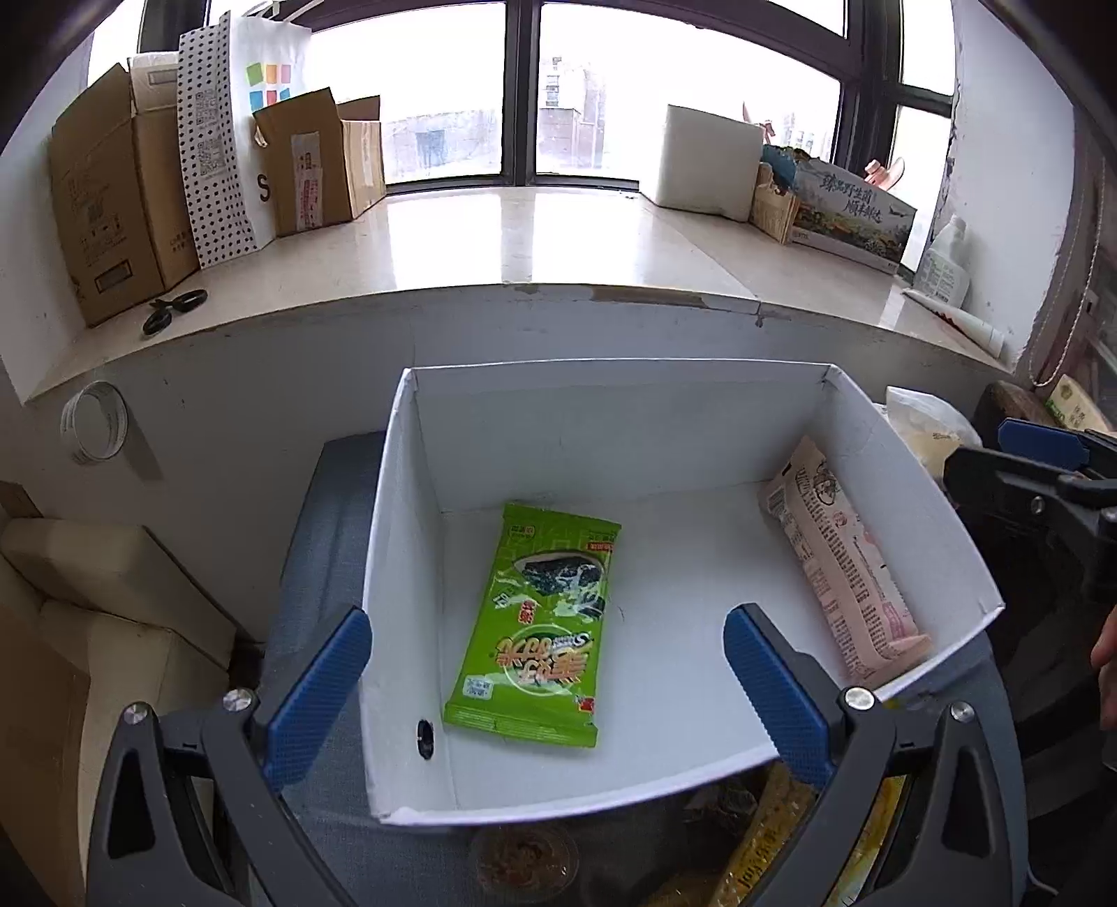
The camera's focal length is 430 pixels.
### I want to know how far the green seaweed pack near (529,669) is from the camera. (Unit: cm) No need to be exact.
21 cm

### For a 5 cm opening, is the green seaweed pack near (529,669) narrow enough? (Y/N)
N

